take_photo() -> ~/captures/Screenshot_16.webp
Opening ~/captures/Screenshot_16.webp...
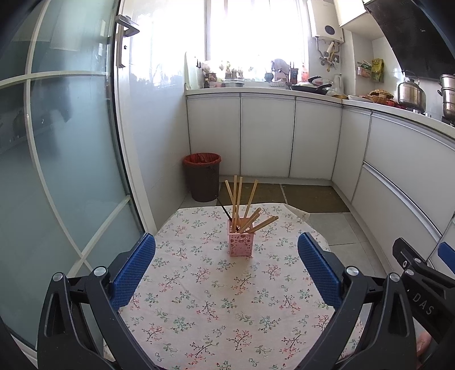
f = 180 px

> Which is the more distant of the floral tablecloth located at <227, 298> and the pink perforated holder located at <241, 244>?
The pink perforated holder lies farther out.
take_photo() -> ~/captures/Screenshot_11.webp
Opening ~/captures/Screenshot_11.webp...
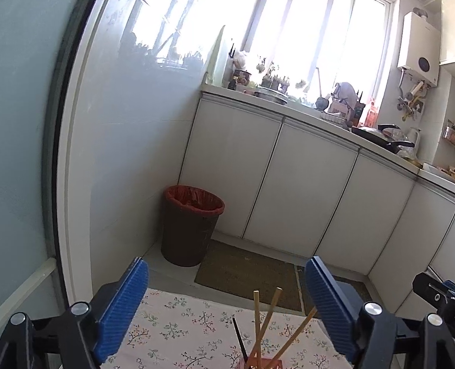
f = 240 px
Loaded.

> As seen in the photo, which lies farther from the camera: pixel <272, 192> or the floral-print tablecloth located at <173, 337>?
It's pixel <272, 192>.
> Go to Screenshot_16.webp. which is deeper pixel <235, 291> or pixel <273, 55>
Probably pixel <273, 55>.
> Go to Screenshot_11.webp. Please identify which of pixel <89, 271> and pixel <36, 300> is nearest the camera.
Pixel <36, 300>, I think.
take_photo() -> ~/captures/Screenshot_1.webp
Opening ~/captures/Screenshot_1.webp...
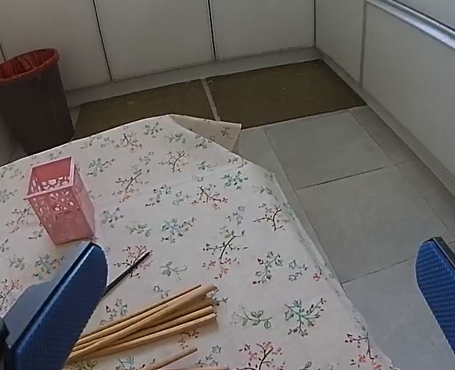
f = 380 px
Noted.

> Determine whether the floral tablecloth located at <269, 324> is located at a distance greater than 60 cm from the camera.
No
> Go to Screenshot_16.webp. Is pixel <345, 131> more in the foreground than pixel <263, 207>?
No
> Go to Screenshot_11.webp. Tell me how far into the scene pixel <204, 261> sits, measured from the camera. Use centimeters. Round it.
It's roughly 108 cm from the lens.
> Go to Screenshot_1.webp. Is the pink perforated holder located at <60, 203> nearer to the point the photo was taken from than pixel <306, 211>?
Yes
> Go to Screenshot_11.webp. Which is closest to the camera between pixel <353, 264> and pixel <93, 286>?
I'd say pixel <93, 286>.
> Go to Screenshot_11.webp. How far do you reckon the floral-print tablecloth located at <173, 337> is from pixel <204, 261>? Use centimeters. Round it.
Somewhere around 69 cm.
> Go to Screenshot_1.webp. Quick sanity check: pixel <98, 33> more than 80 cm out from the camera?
Yes
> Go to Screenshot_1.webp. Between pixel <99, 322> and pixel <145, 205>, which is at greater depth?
It would be pixel <145, 205>.
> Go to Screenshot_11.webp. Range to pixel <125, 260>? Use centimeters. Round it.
80 cm or so.
